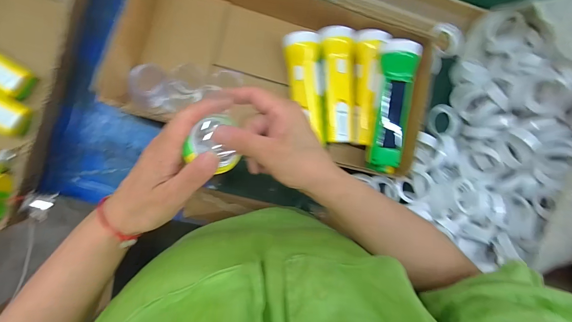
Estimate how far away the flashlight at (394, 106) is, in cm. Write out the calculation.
Edge pixels: (403, 39), (381, 172)
Actual size ≈ 19.0 cm
Size in the image = √((403 - 381)² + (172 - 39)²) = 135 px
Focal length ≈ 280 px
Depth = focal length × actual size / size in the image = 280 × 19.0 / 135 = 39.4 cm
